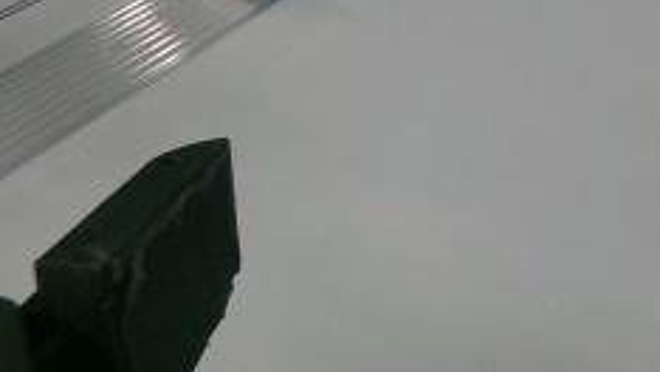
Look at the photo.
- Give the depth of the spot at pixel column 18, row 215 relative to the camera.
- roughly 30.8cm
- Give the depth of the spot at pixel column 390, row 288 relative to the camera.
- roughly 23.9cm
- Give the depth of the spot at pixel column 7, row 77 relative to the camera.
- roughly 39.4cm
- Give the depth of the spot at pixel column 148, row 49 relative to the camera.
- roughly 39.1cm
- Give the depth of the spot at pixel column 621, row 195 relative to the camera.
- roughly 24.6cm
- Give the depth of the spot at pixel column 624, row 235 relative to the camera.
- roughly 23.3cm
